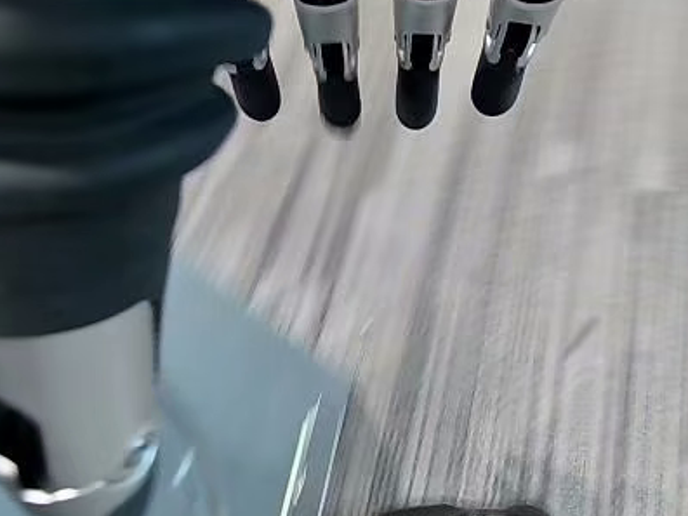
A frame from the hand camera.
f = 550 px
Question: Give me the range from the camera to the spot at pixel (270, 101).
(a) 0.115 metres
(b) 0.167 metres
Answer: b

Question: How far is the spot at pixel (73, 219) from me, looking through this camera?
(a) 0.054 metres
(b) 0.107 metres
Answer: a

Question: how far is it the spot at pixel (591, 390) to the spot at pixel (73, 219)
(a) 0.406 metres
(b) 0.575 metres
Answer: b

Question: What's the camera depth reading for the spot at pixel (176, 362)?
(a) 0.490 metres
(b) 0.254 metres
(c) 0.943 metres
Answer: b

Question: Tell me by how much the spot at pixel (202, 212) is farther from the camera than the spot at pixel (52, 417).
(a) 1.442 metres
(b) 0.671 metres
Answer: b

